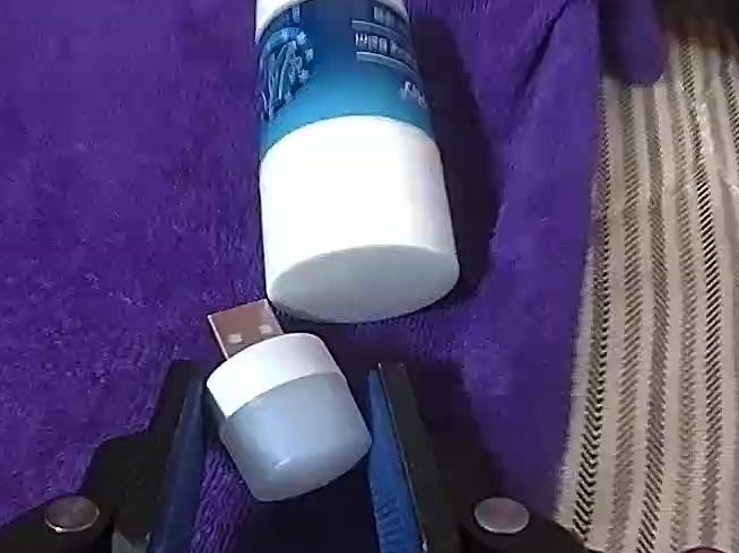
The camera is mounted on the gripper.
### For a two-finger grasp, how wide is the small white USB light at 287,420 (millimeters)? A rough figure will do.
21

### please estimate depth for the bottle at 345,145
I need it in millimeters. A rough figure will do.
121

